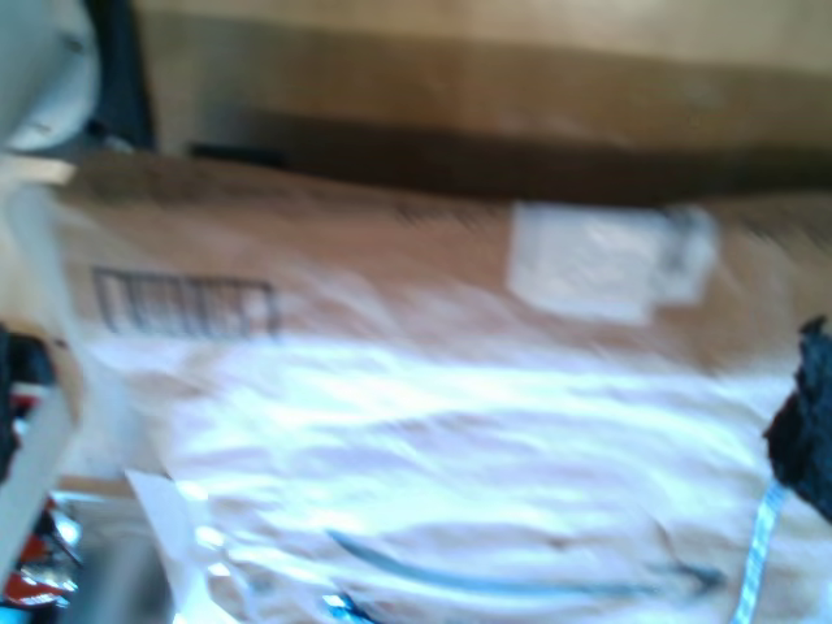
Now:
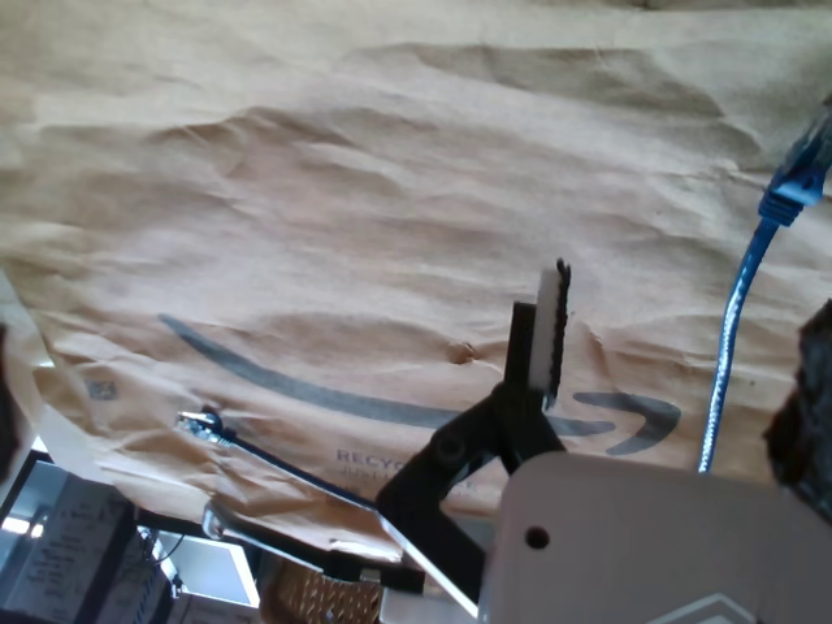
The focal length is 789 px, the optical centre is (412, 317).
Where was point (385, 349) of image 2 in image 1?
[502, 543]
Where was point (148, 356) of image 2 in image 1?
[308, 560]
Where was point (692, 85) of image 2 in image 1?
[732, 394]
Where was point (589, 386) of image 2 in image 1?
[657, 560]
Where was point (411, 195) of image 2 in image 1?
[540, 450]
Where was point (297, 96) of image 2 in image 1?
[475, 403]
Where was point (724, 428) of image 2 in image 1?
[758, 582]
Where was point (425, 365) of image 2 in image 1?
[532, 553]
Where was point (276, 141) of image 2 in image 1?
[453, 425]
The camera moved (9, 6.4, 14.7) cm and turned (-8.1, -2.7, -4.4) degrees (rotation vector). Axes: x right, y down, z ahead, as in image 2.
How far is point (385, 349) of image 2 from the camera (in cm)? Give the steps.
Same point in image 1: (502, 543)
Lens distortion: small
With the camera's turn undone = (502, 543) rotated by (8.1, 2.7, 4.4) degrees = (524, 435)
Parallax in x = 524 - 385 = 139 px
Pixels from centre = 524 - 412 = 112 px
Depth = (focal length · move right - pixels from centre · move ahead) / parallax = (789 · 9 - 112 · 14.7) / 139 = (7101 - 1646.4) / 139 = 5454.6 / 139 = 39.2 cm
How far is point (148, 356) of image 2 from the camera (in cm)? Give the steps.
Same point in image 1: (308, 560)
Lens distortion: small
With the camera's turn undone = (308, 560) rotated by (8.1, 2.7, 4.4) degrees = (335, 434)
Parallax in x = 335 - 148 = 187 px
Pixels from centre = 335 - 412 = -77 px
Depth = (focal length · move right - pixels from centre · move ahead) / parallax = (789 · 9 - (-77) · 14.7) / 187 = (7101 - (-1131.9)) / 187 = 8232.9 / 187 = 44.0 cm
